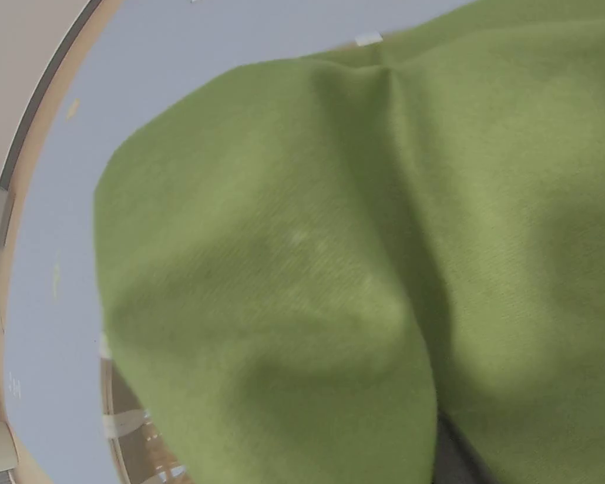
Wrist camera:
Q1. Along the viewing direction, how far away is point (302, 37)? I need it in cm. Number only.
A1. 21.4

Q2. Tell me the distance from the camera to point (326, 44). I need it in cm. Number only.
A2. 20.2

Q3. How far is point (326, 44) to point (361, 1)? I need it in cm. Number only.
A3. 5.0

Q4. Estimate how far point (182, 44) lies from point (148, 115) in the physical scene. I need it in cm. Number only.
A4. 8.3

Q5. What depth would a depth sensor at the camera report for point (182, 44)? I need it in cm. Number only.
A5. 28.9

